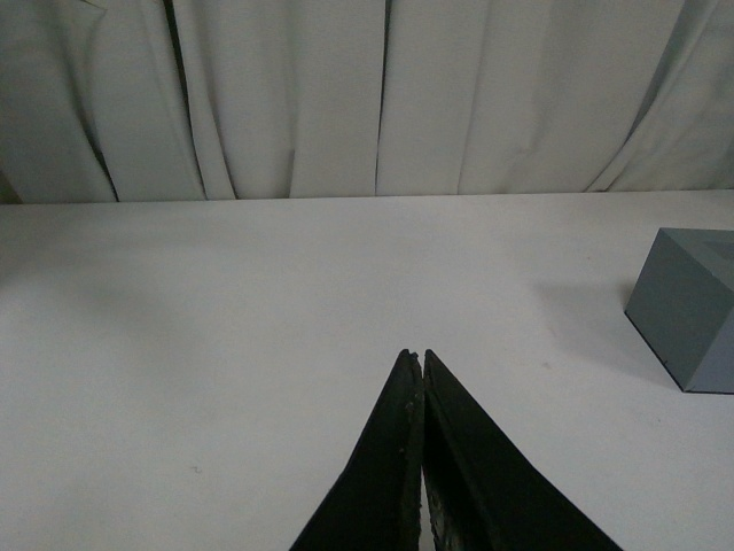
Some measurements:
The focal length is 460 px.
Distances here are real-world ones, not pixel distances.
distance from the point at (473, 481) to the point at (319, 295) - 13.7 inches
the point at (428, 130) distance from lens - 20.2 inches
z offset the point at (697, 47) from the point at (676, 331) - 6.0 inches
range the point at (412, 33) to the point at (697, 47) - 12.1 inches
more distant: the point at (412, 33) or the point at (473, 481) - the point at (412, 33)
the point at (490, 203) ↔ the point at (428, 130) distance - 4.9 inches
